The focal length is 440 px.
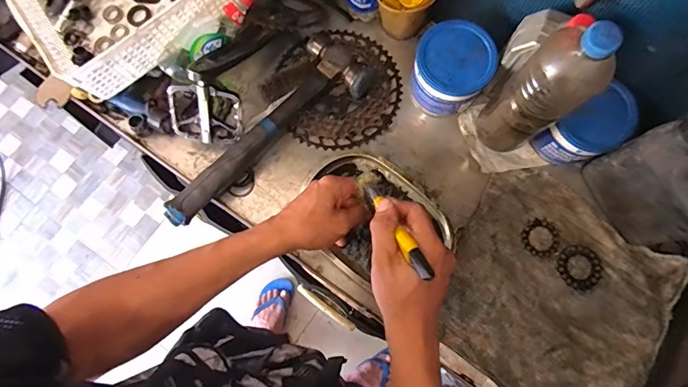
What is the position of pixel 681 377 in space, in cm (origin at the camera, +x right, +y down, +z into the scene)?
(39.8, 21.6, 51.3)

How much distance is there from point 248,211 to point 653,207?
515 mm

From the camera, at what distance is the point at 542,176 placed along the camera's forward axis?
24.61 inches

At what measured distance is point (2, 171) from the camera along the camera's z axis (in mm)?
1481

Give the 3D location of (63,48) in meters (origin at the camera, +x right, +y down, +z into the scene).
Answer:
(-0.391, -0.202, 0.606)

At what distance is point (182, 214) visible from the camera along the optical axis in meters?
0.577

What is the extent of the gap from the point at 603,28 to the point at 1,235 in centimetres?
173.5

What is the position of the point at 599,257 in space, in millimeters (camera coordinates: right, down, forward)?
(350, 87, 595)

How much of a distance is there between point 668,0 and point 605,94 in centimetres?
13.2

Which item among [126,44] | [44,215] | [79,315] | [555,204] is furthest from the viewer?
[44,215]

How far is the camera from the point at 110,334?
39.2 centimetres

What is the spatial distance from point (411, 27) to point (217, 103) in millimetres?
310

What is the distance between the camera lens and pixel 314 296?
0.885 meters

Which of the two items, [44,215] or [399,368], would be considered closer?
[399,368]

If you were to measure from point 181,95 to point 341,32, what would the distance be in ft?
0.856

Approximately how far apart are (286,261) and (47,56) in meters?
0.488

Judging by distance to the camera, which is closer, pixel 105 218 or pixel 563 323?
pixel 563 323

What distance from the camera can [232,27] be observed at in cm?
61.7

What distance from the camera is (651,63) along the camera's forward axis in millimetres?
535

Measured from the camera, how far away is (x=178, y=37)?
575mm

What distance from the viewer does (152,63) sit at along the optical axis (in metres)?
0.604

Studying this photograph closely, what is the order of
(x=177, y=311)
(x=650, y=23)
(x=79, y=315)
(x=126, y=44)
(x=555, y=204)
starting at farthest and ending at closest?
(x=555, y=204), (x=126, y=44), (x=650, y=23), (x=177, y=311), (x=79, y=315)

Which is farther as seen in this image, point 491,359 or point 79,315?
point 491,359
